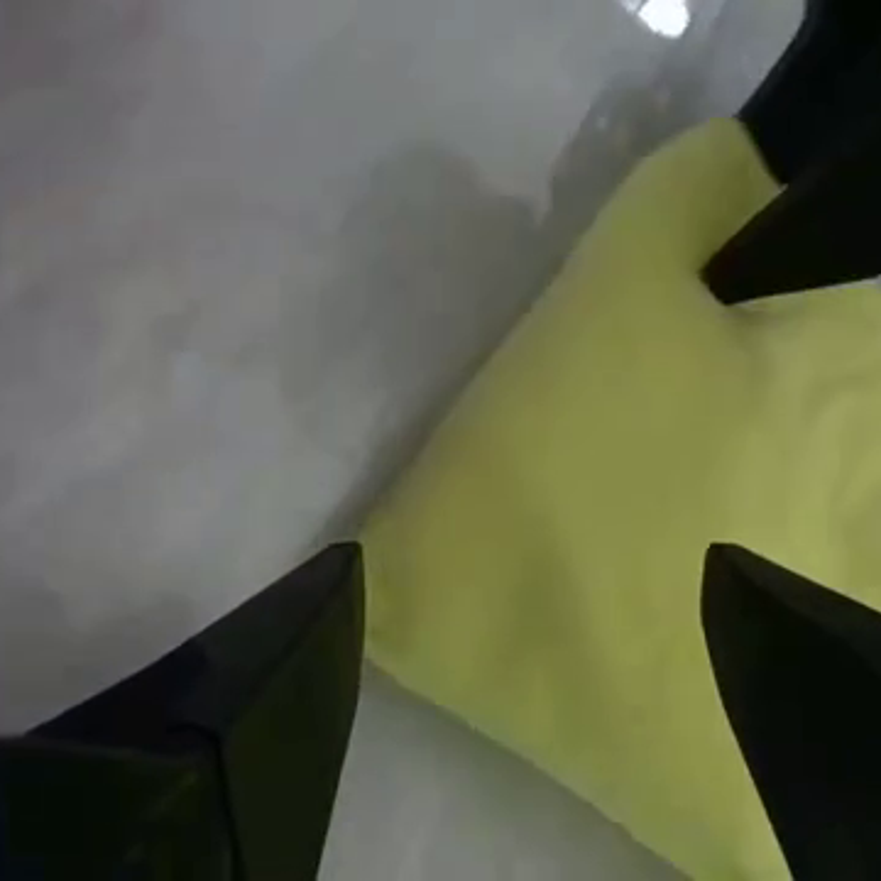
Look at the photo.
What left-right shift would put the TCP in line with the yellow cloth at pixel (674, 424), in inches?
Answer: 1.4 in to the right
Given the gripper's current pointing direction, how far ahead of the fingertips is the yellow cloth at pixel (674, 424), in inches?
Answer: 3.4 in
